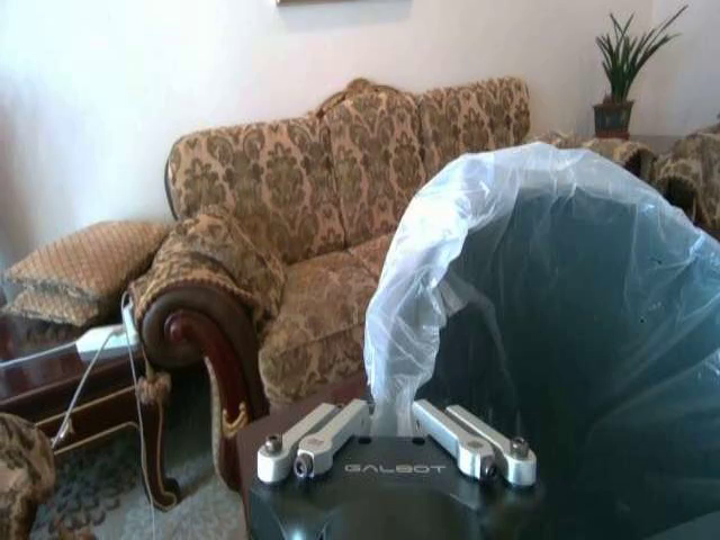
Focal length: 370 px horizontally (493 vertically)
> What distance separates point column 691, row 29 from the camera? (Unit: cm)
277 cm
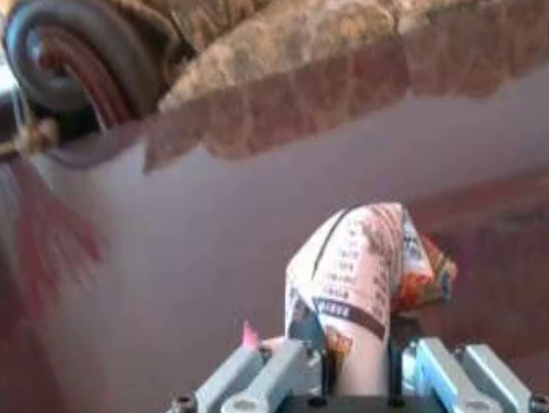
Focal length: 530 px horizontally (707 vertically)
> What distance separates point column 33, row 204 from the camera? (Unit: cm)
61 cm
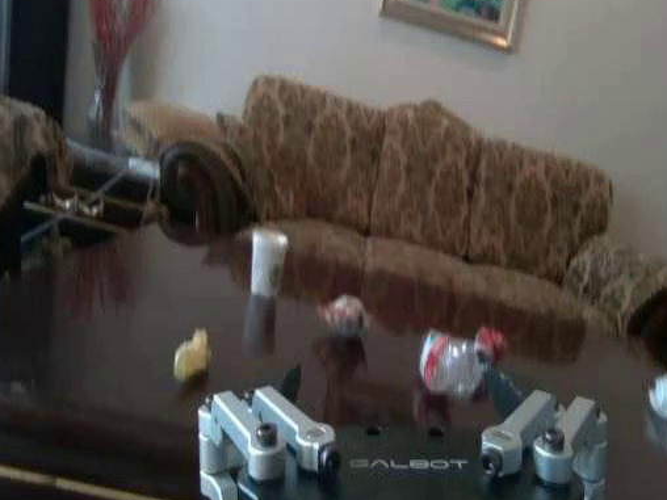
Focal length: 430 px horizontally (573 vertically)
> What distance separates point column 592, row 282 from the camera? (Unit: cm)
196 cm
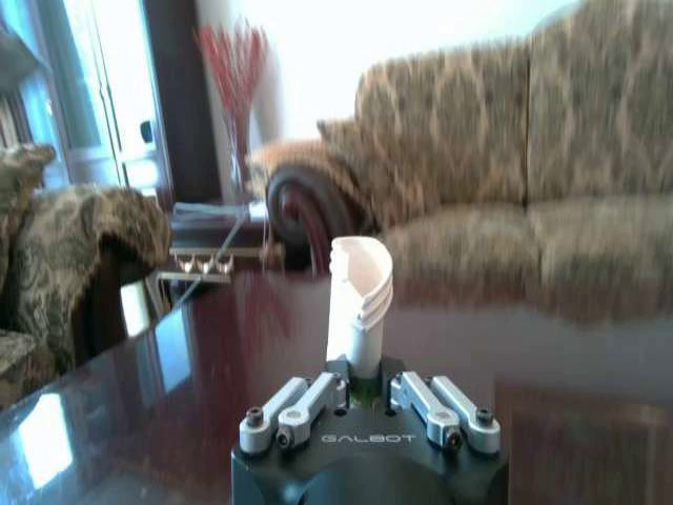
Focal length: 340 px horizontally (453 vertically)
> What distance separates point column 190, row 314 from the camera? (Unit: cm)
56 cm
